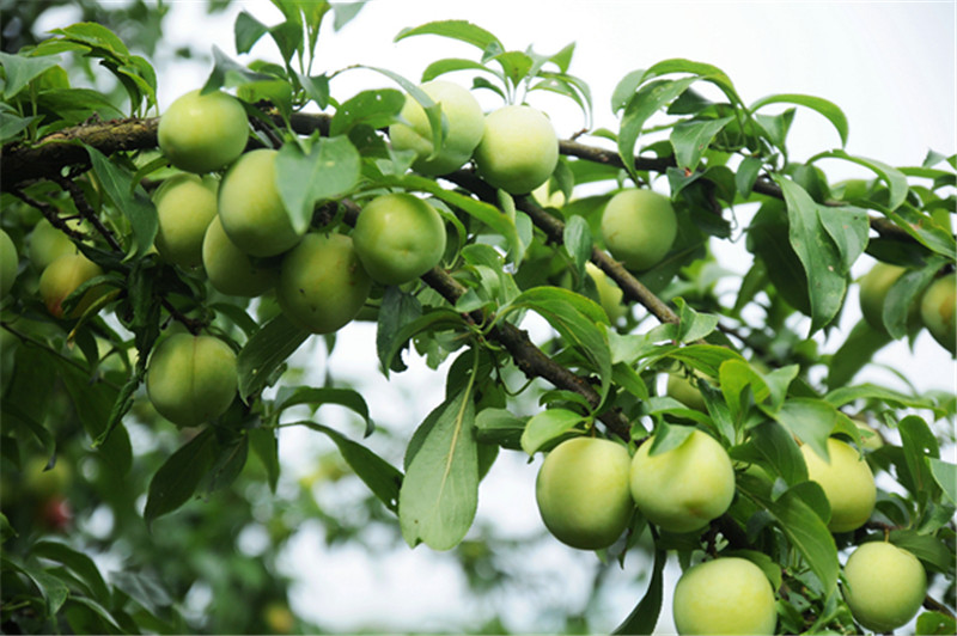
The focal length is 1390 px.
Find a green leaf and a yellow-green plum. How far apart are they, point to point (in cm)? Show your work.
Green leaf: at (443, 477), depth ≈ 56.6 cm
Yellow-green plum: at (585, 493), depth ≈ 54.6 cm
Gap in the image plane ≈ 5.7 cm
Depth gap = 56.6 - 54.6 = 2.0 cm
Total distance = sqrt(gap in the image plane^2 + depth gap^2) = sqrt(5.7^2 + 2.0^2) = 6.0 cm
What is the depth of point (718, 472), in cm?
52.7
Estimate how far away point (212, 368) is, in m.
0.623
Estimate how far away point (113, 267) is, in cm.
62.0
